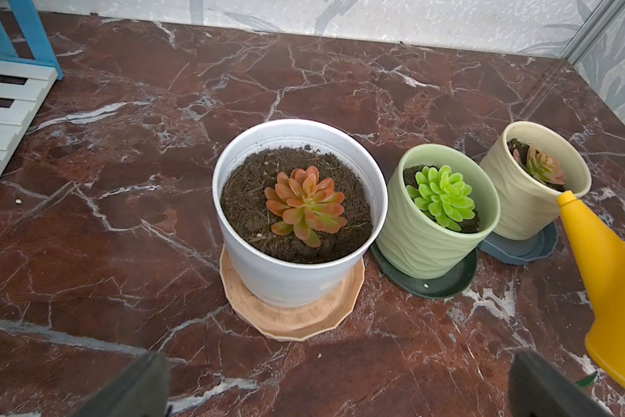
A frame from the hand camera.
**Question:** find the forward offset of the succulent pot at pixel <420, 247> from the fingertips along the approach axis
Answer in a sentence.
**Answer:** The forward offset of the succulent pot at pixel <420, 247> from the gripper's fingertips along the approach axis is 19.8 cm.

**Question:** find the forward offset of the white pot at pixel <287, 284> from the fingertips along the approach axis
Answer in a sentence.
**Answer:** The forward offset of the white pot at pixel <287, 284> from the gripper's fingertips along the approach axis is 12.2 cm.

**Question:** distance left right from fingers to the white pot at pixel <287, 284>? Answer in a sentence.
**Answer:** The sideways correction needed to align the end effector with the white pot at pixel <287, 284> is 3.3 cm to the left.

**Question:** The gripper needs to line up with the succulent pot at pixel <420, 247>; what side-to-side move does that take? Answer in a sentence.
**Answer:** For the fingers to line up with the succulent pot at pixel <420, 247>, the hand should shift 7.8 cm to the right.

